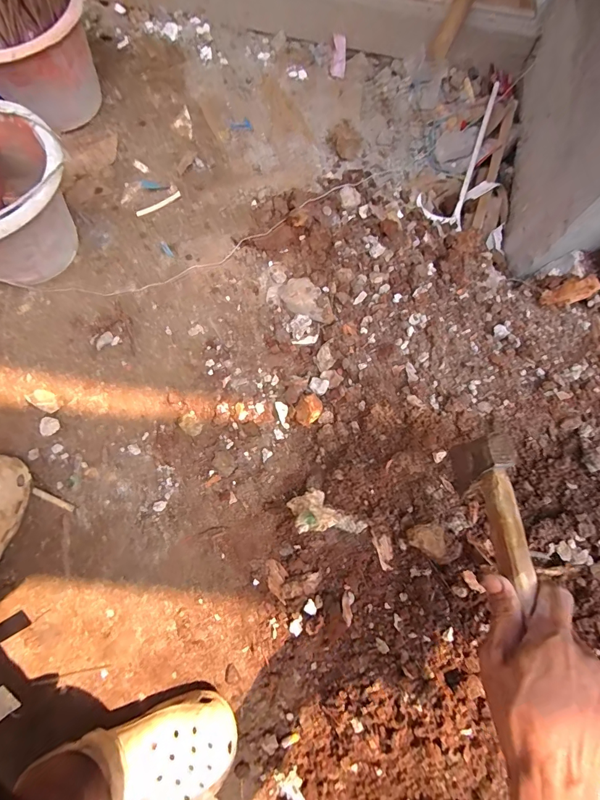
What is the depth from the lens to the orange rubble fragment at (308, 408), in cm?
56.8
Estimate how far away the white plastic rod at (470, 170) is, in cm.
72.1
